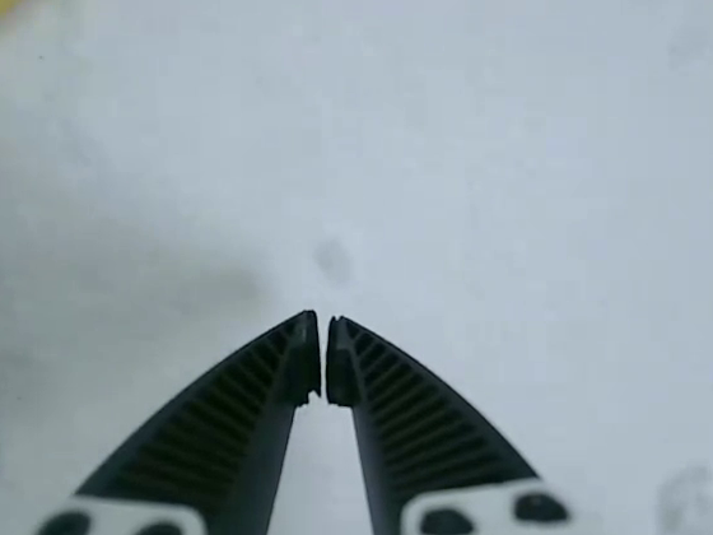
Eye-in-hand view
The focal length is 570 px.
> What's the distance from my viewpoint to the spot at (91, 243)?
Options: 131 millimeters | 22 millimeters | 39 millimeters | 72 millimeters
131 millimeters
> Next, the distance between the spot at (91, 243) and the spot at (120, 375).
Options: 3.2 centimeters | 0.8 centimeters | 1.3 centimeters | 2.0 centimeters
3.2 centimeters
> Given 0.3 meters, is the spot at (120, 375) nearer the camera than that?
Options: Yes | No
Yes
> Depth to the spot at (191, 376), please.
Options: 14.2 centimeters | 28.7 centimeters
14.2 centimeters
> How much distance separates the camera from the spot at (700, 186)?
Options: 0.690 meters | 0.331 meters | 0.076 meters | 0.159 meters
0.159 meters
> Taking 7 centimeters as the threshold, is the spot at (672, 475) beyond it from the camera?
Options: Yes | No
Yes
